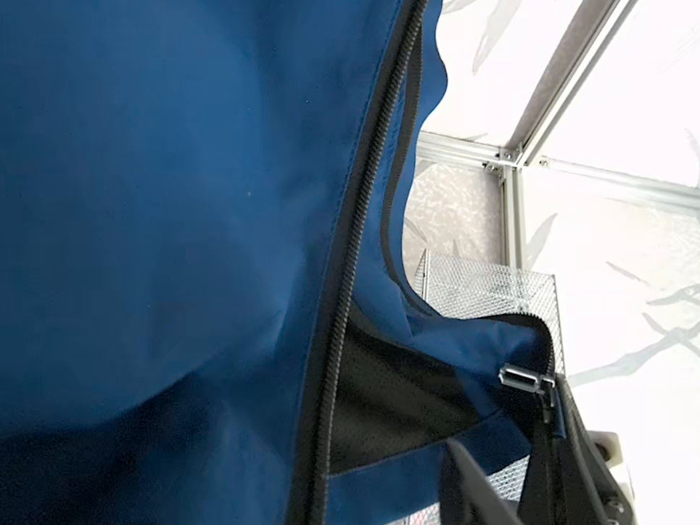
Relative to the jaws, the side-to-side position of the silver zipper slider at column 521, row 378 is 0.100 meters right.
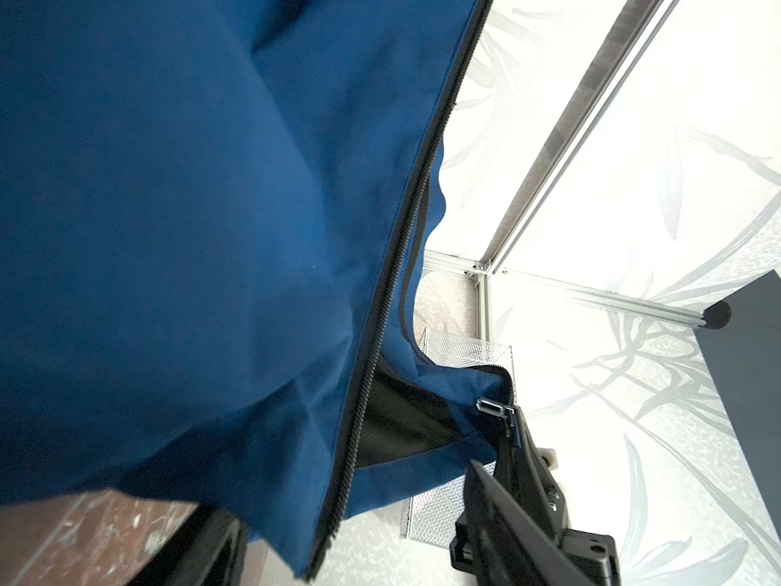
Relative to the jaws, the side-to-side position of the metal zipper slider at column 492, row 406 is 0.102 meters right.
